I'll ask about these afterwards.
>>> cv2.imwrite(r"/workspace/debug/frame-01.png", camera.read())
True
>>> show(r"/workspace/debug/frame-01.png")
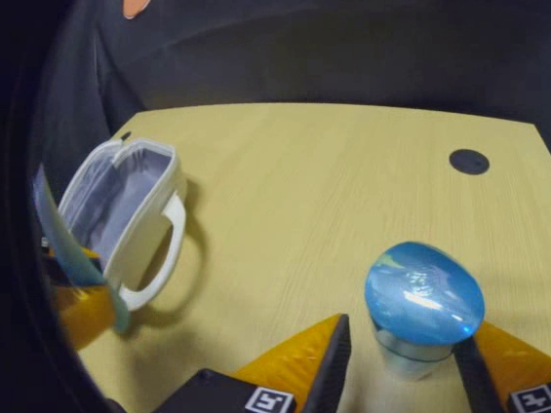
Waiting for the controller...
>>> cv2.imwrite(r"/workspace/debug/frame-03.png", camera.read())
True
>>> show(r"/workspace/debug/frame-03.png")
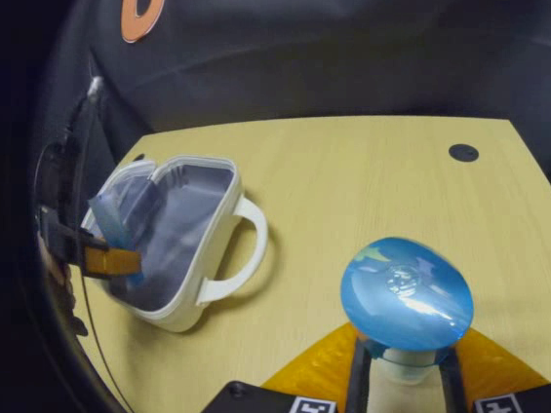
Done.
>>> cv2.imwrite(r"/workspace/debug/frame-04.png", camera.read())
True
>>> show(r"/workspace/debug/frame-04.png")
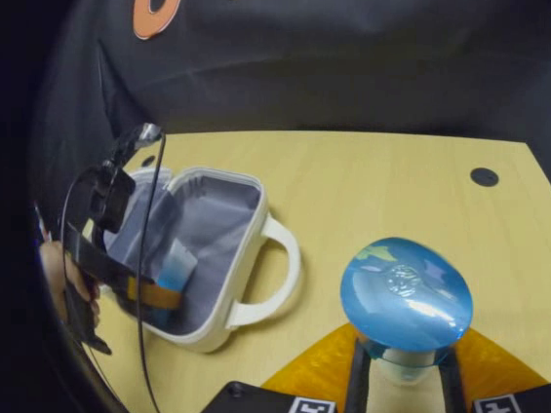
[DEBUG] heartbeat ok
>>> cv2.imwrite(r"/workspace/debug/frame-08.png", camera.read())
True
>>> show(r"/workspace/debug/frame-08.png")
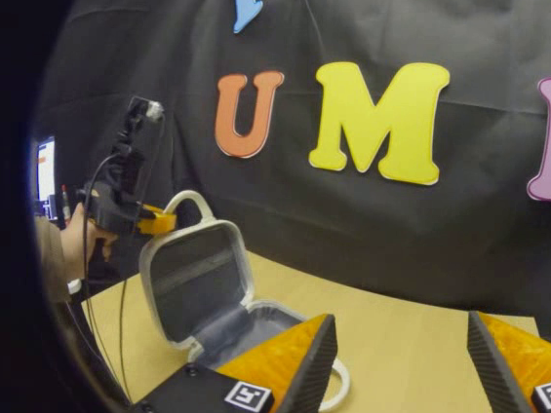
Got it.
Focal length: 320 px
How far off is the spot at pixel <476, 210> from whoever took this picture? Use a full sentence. The spot at pixel <476, 210> has a depth from the camera of 0.616 m.
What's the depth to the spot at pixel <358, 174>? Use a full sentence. The depth of the spot at pixel <358, 174> is 0.790 m.
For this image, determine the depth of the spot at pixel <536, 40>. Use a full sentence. The spot at pixel <536, 40> sits 0.442 m from the camera.
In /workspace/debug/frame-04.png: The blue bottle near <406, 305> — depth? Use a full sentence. The distance from the camera to the blue bottle near <406, 305> comes out to 0.077 m.
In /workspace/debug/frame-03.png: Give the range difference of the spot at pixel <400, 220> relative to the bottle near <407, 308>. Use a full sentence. The extra depth of the spot at pixel <400, 220> over the bottle near <407, 308> is 0.333 m.
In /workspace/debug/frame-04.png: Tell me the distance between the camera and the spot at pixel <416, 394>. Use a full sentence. Relative to the camera, the spot at pixel <416, 394> sits at a depth of 0.250 m.
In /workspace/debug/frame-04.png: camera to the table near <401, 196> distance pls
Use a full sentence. The range from the camera to the table near <401, 196> is 0.493 m.
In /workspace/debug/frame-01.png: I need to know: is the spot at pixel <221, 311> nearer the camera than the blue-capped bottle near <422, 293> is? no
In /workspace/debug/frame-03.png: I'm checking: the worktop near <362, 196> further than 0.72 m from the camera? no
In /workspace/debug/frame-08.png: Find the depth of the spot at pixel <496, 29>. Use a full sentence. The estimated depth of the spot at pixel <496, 29> from the camera is 0.494 m.
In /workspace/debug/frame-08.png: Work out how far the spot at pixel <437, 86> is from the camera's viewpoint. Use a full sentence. Seen from the camera, the spot at pixel <437, 86> lies at a depth of 0.611 m.
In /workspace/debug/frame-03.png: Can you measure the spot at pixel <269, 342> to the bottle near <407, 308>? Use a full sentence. The segment joining the spot at pixel <269, 342> and the bottle near <407, 308> has a length of 0.291 m.
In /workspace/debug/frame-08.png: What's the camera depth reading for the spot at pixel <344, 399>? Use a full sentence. The spot at pixel <344, 399> is at a depth of 0.486 m.
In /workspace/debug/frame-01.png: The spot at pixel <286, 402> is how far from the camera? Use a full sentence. From where the picture was taken, the spot at pixel <286, 402> is about 0.076 m away.
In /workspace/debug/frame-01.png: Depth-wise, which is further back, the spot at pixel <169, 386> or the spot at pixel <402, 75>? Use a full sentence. Of the spot at pixel <169, 386> and the spot at pixel <402, 75>, the camera is farther from the spot at pixel <402, 75>.
